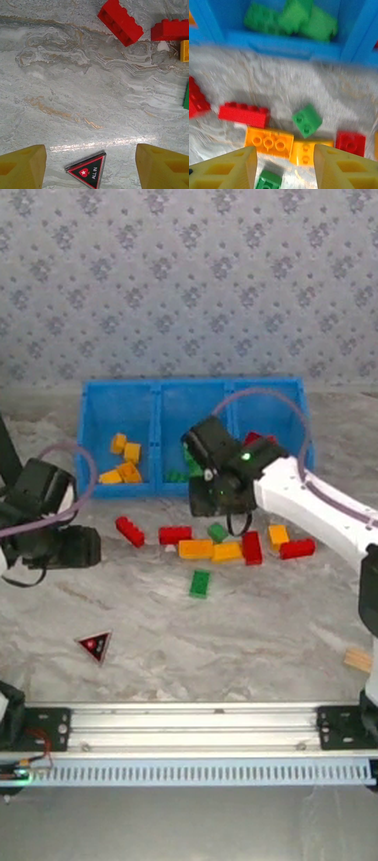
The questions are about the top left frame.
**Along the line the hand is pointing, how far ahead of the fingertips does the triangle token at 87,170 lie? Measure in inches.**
Roughly 3.9 inches.

